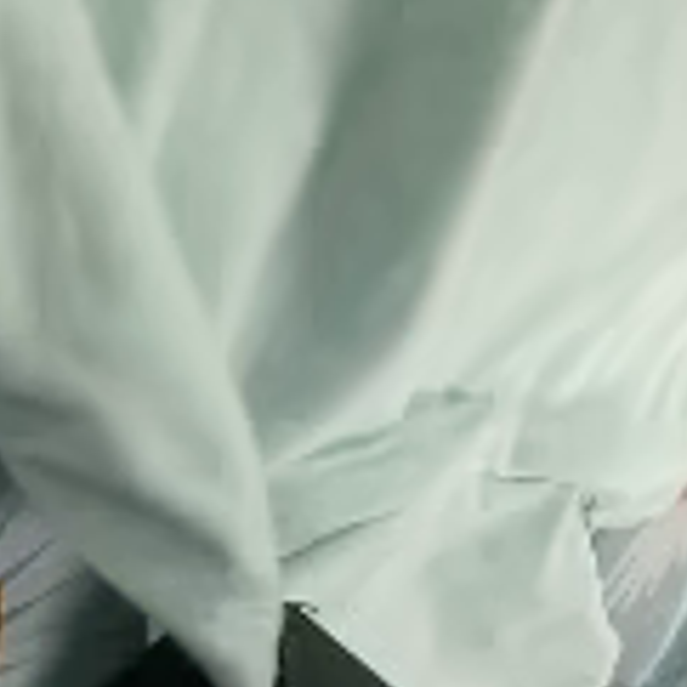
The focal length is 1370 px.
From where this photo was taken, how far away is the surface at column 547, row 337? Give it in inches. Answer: 10.4
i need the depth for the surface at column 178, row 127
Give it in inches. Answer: 6.4
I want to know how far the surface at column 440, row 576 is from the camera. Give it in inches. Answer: 11.3
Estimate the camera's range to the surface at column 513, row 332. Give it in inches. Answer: 10.0
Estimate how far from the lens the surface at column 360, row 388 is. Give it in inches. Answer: 8.4
